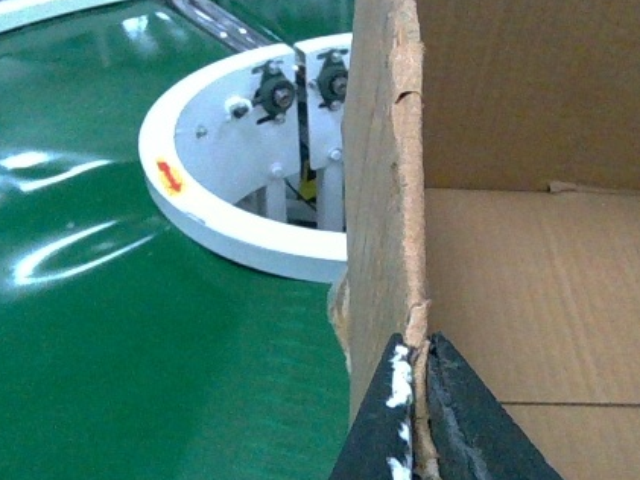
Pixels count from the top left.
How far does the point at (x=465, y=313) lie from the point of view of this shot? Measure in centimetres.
32.0 cm
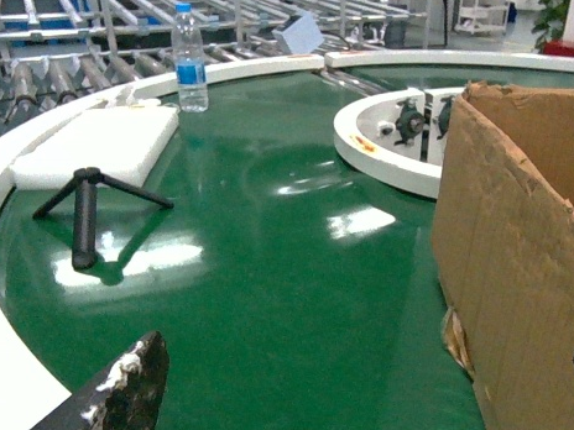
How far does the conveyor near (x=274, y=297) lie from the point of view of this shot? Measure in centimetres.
50.1 cm
